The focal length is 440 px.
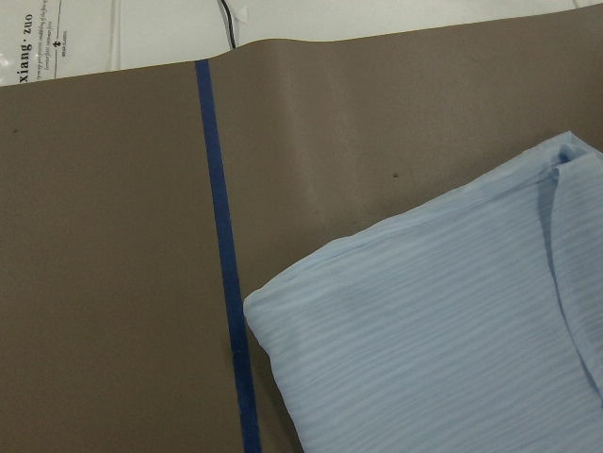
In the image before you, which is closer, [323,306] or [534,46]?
[323,306]

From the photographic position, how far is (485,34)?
0.341 metres

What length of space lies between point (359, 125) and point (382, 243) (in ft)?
0.303

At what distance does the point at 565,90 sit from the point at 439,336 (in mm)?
212

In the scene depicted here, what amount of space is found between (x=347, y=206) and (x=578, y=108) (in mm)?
190

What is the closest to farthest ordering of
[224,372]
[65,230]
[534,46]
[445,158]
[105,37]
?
[224,372] < [65,230] < [445,158] < [534,46] < [105,37]

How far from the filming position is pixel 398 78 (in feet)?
1.072

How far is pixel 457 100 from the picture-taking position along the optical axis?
322mm

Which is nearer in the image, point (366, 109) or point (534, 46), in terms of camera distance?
point (366, 109)

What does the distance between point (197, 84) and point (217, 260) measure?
0.134 metres

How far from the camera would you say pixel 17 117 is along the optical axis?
310 millimetres

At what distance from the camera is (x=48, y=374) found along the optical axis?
0.846 feet

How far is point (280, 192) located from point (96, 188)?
124 mm

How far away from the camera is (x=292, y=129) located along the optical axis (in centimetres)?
31.1

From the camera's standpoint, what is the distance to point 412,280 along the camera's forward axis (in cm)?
27.8

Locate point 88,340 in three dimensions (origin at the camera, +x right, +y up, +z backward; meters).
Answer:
(-0.129, -0.067, -0.264)

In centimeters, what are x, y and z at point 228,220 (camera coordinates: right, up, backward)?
(-4.9, 0.6, -28.9)

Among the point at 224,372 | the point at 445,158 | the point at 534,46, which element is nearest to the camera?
the point at 224,372

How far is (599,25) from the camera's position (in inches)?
13.63

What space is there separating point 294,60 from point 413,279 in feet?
0.600

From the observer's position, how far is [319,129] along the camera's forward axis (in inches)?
12.28

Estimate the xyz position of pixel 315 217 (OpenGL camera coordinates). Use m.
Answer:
(0.009, 0.008, -0.291)
